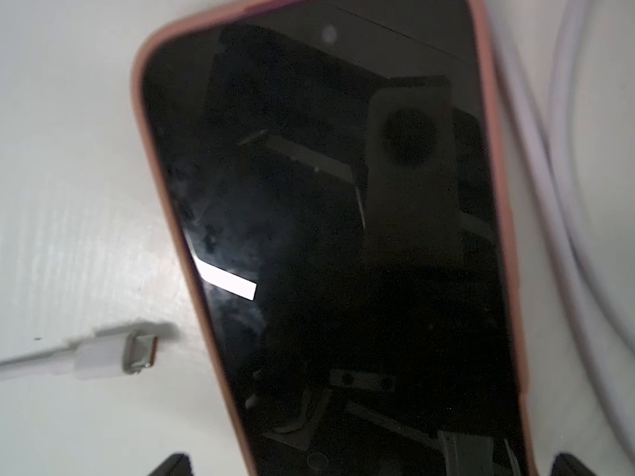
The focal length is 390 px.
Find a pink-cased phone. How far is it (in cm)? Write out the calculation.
Pixel: (340, 273)
Endpoints: (202, 330), (516, 266)
Span in pixels = √((516 - 202)² + (330 - 266)²) = 320 px
Physical span ≈ 7.5 cm
Distance from the camera = focal length × physical span / span in pixels = 390 × 7.5 / 320 = 9.1 cm
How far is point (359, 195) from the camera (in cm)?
8.4
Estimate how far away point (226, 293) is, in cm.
9.2
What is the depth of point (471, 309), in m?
0.087
